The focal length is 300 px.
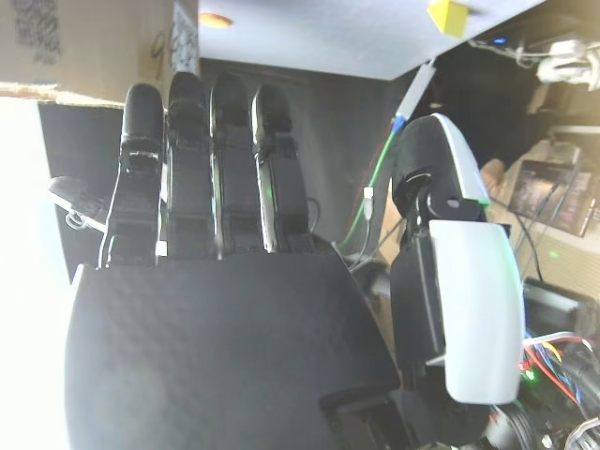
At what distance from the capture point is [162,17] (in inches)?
9.18

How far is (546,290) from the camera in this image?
50.0 cm

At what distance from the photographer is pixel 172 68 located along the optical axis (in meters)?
0.259
